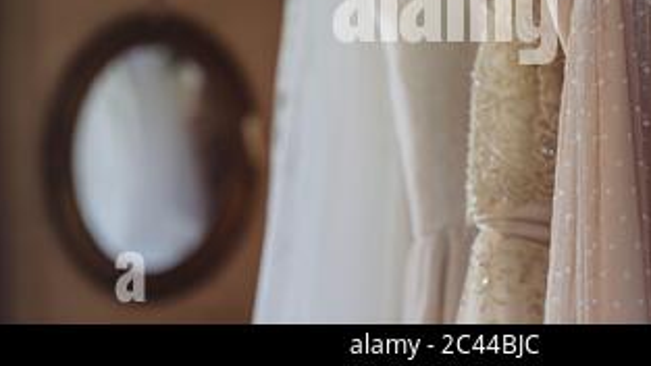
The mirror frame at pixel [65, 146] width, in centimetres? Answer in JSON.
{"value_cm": 28.8}
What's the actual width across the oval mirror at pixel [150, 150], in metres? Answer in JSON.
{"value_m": 0.280}
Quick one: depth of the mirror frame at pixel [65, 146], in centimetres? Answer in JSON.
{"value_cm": 298.3}
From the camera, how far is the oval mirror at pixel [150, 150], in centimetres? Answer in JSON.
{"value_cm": 299.9}
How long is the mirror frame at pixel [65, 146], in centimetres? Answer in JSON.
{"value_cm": 40.4}
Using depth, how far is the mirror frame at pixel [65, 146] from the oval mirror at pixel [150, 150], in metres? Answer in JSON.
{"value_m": 0.119}
